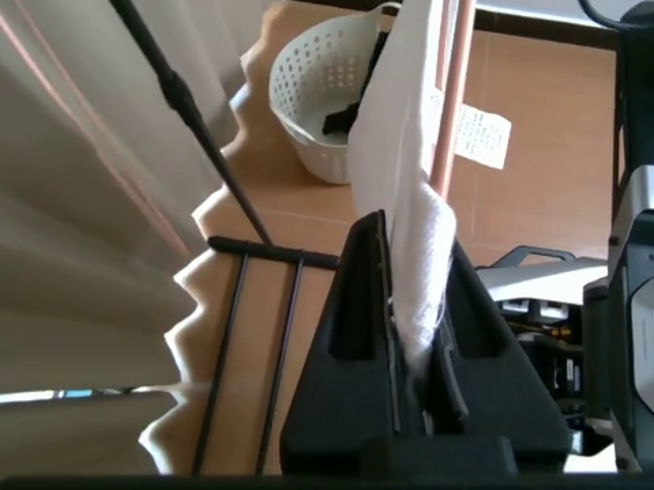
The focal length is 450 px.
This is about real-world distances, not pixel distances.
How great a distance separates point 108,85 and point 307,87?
0.66 metres

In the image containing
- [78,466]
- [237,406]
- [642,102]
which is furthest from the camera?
[237,406]

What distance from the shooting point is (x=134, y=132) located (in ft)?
2.86

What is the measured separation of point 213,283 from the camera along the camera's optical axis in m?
1.32

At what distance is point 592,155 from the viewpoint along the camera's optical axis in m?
1.34

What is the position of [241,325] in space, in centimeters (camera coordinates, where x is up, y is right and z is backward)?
(-22.7, -23.7, -126.9)

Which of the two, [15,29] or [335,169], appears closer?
[15,29]

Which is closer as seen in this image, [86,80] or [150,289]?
[86,80]

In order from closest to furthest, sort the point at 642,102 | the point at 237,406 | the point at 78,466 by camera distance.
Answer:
the point at 642,102 → the point at 78,466 → the point at 237,406

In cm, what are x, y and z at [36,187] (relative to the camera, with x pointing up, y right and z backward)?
(8.1, -40.6, -65.5)

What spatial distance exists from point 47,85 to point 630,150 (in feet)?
2.40

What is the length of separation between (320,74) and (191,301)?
2.474 feet

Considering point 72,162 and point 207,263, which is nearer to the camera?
point 72,162

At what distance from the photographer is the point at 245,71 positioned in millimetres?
1515

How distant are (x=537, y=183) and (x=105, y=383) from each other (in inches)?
49.55

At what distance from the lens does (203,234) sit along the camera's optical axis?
136.4cm

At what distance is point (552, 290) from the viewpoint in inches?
39.72

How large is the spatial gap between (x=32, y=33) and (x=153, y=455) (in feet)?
3.34

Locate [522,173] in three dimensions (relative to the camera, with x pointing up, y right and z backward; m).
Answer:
(0.227, 0.618, -1.355)

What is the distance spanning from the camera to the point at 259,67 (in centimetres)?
152.9

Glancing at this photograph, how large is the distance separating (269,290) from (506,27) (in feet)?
3.96

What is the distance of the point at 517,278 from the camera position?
1.02 meters

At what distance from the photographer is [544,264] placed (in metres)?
1.03
